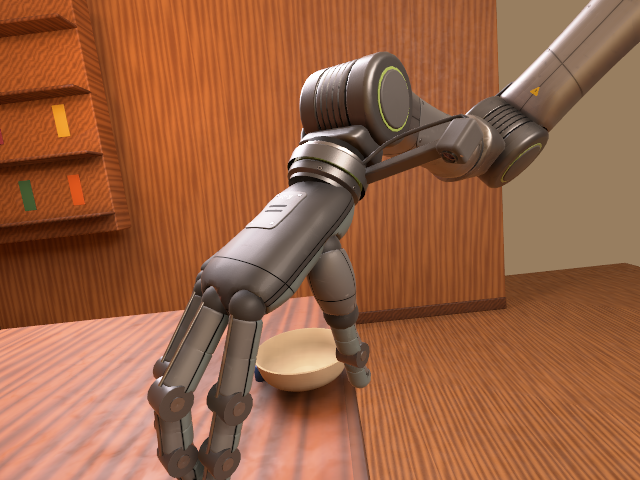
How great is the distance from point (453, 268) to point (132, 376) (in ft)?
7.609

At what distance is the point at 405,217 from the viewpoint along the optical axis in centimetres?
244.2

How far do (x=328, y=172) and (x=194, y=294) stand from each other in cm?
12.3

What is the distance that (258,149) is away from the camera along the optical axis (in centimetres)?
237.5

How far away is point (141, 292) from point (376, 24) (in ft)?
8.010

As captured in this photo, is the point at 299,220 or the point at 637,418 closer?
the point at 299,220

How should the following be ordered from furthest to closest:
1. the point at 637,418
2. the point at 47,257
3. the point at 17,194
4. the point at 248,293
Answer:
1. the point at 47,257
2. the point at 17,194
3. the point at 637,418
4. the point at 248,293

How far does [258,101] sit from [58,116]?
3.820 ft

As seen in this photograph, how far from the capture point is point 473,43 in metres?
2.262

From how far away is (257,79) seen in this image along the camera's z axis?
7.559 ft

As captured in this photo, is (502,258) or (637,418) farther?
(502,258)

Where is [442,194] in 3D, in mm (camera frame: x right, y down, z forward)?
(847, -314, 2416)

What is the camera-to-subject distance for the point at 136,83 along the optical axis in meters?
2.312

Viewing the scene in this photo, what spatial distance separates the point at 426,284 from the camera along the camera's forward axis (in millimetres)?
2518

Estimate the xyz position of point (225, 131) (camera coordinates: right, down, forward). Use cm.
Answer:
(-63.7, -73.2, 235.7)

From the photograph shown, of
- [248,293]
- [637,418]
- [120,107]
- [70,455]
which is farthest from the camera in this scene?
[120,107]

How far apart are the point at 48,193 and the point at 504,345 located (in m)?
2.848

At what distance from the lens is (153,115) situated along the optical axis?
7.689 ft

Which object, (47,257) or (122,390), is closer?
(122,390)

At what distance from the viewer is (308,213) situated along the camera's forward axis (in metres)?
0.228

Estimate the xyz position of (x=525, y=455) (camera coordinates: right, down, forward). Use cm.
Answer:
(73.8, 77.4, 125.6)

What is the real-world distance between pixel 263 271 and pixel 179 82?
2527 mm

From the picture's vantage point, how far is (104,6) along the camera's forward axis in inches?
88.17
